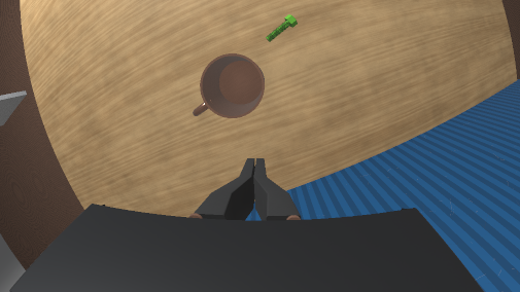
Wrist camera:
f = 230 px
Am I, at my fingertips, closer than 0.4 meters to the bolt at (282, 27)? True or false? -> True
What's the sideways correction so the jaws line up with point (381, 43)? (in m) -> 0.212 meters to the right
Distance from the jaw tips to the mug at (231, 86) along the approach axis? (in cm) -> 25.8 centimeters
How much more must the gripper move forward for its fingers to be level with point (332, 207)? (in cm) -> 15.8 centimeters
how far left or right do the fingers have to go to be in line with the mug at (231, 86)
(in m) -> 0.058 meters to the left
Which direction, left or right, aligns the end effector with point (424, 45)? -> Right
